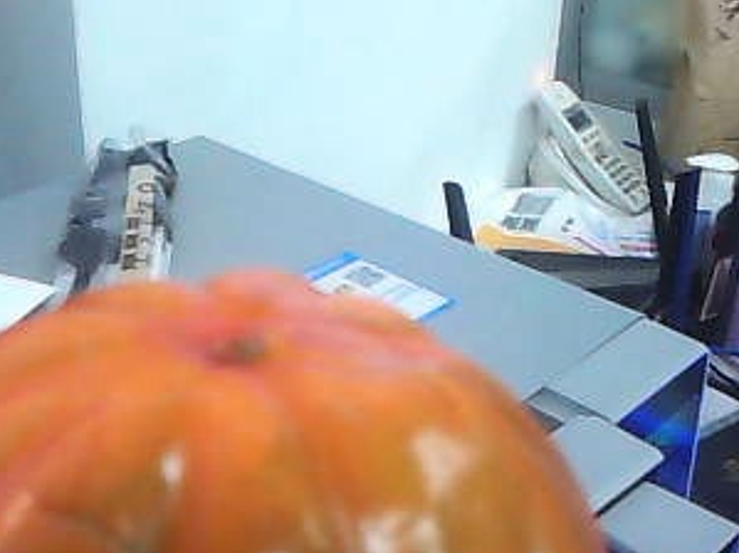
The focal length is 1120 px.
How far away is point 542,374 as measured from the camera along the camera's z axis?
1.456 feet

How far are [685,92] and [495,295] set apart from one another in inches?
27.89

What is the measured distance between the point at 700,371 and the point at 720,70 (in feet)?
2.304

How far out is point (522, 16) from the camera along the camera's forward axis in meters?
1.095

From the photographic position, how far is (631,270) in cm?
96.8

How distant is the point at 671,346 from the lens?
1.530 ft

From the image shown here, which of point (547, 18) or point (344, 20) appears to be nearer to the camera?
point (344, 20)

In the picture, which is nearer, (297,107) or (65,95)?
(65,95)

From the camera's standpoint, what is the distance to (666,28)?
4.159 feet

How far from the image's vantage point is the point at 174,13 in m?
0.737

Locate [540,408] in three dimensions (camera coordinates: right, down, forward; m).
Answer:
(0.063, 0.049, 0.427)

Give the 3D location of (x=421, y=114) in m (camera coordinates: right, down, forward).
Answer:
(0.048, -0.148, 1.014)

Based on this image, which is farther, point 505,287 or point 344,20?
point 344,20

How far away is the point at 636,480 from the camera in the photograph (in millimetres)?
390

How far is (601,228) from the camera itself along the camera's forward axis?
1080mm

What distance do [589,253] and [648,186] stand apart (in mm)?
81

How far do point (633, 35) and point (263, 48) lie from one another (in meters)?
0.626
